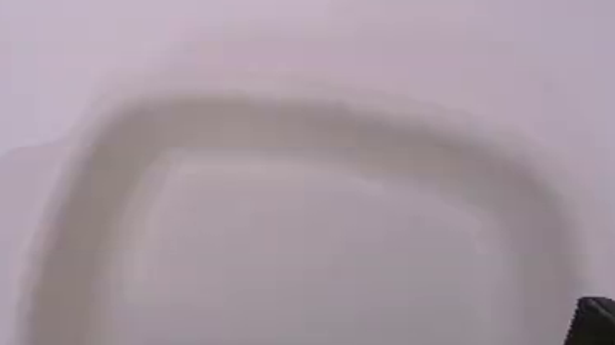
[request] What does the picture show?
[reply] A blurry close-up of a pale, round-cornered shape with a beige-grey band around it on a pinkish-white background, with a bit of something black in the bottom right corner.
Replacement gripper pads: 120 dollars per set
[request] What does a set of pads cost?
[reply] A set of pads costs 120 dollars.
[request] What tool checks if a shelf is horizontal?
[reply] A spirit level
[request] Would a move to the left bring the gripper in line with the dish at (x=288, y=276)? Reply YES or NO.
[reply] NO
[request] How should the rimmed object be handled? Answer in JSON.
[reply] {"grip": "gently by the rim", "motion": "slow and level", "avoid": "squeezing hard or dropping it"}
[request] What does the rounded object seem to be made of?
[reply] It looks smooth, perhaps plastic or ceramic, but the blur makes it hard to be sure.
